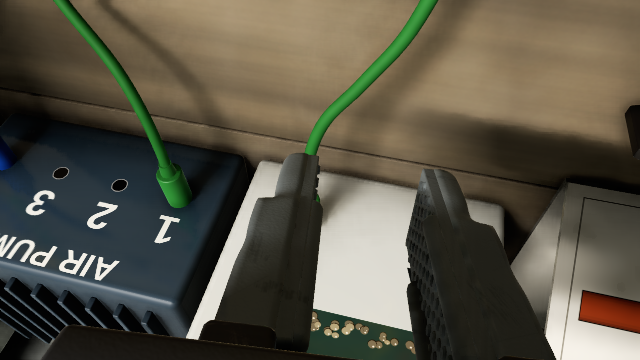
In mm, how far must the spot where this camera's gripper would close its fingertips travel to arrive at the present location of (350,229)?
131

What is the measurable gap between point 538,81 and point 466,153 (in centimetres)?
6.0

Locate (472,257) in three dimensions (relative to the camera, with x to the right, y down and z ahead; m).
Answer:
(0.034, 0.017, 0.106)

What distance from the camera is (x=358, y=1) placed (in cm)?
21.2

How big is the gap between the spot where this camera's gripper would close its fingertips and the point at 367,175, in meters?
0.155

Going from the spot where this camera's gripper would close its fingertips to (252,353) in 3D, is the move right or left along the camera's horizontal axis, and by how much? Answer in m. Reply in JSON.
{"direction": "left", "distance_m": 0.023}

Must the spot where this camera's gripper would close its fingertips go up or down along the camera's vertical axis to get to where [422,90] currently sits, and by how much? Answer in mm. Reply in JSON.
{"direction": "up", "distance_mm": 52}

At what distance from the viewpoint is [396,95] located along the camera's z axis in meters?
0.249

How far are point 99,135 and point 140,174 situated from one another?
5.0cm

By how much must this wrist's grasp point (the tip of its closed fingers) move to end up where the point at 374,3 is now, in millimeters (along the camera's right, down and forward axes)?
(10, -85, 58)

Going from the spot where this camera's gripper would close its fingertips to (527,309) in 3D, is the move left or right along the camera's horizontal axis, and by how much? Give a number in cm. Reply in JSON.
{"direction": "right", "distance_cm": 2.6}

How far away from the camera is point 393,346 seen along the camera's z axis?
240 millimetres

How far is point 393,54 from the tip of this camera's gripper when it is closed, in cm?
7.1

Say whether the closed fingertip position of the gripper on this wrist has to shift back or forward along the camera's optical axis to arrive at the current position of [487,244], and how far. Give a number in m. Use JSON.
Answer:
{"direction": "back", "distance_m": 0.042}

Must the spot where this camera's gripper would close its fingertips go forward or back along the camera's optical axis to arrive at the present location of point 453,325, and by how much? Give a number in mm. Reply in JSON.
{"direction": "back", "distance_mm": 63}

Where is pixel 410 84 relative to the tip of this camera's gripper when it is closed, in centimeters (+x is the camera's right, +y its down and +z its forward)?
(3.2, -5.5, 8.8)

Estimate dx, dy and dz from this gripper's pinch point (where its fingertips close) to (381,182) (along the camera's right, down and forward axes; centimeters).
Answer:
(2.5, -0.5, 15.1)

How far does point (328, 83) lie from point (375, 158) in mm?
62

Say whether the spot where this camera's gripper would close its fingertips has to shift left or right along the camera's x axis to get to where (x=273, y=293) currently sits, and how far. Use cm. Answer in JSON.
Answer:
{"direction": "left", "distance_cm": 2.3}

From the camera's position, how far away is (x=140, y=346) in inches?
2.50
